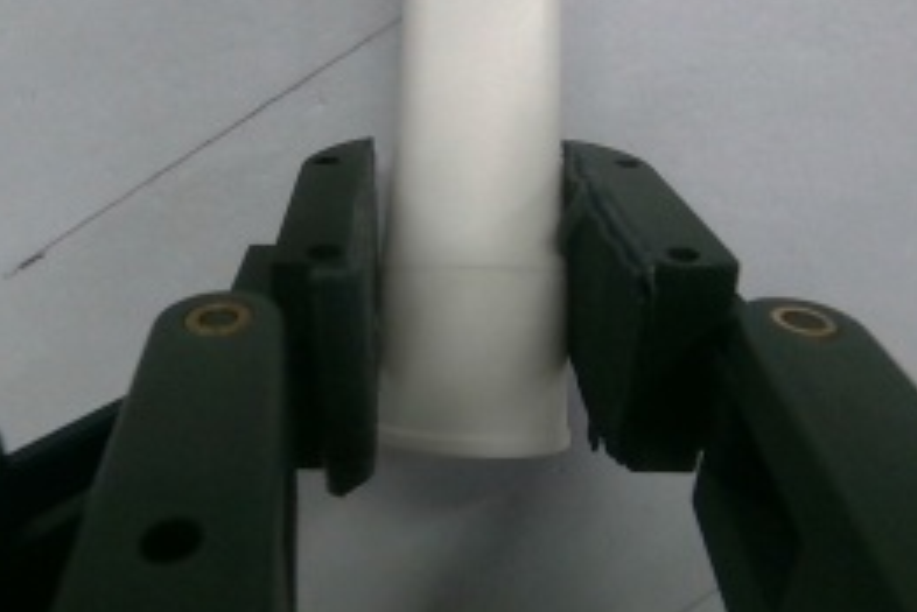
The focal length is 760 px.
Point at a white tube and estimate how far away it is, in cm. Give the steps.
Pixel: (474, 271)
Endpoints: (397, 159), (558, 159)
Apparent size = 558 - 397 = 161 px
Actual size ≈ 1.9 cm
Depth = focal length * actual size / apparent size = 760 * 1.9 / 161 = 9.0 cm
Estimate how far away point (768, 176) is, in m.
0.110
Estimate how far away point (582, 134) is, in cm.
11.0
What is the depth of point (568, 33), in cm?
11.1
